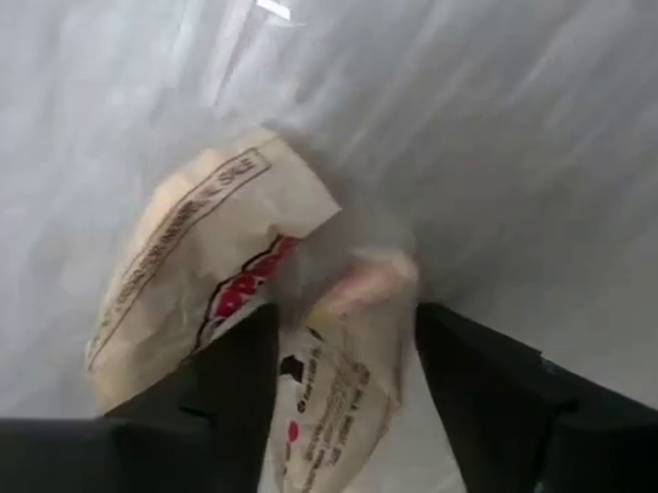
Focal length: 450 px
quick q: the tan candy at (207, 275) under 4 centimeters from the cam? Return JSON. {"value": false}
What depth would a depth sensor at the camera report for the spot at (28, 182)? In centimetres, please. Return JSON. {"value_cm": 9.7}
Quick one: depth of the spot at (7, 95)? In centimetres, please. Return JSON. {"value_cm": 9.0}
